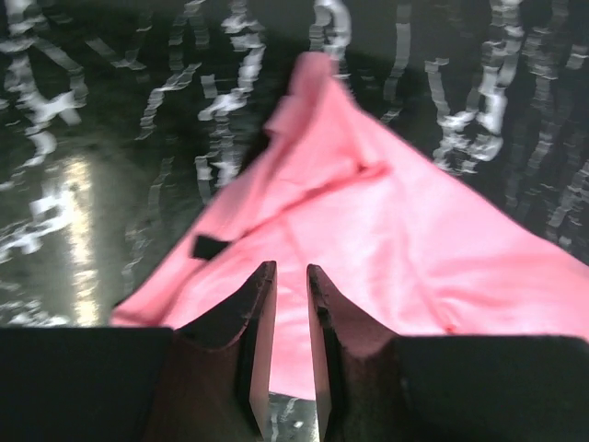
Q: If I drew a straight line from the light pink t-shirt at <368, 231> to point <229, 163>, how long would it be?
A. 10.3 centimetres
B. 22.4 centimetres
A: A
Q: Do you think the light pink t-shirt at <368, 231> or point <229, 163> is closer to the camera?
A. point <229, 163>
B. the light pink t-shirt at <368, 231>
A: A
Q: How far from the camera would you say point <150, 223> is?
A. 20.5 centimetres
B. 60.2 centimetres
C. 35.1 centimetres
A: A
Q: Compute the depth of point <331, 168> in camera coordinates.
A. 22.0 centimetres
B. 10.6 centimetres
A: A
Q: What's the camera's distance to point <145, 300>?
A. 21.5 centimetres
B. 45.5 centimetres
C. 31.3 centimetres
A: A
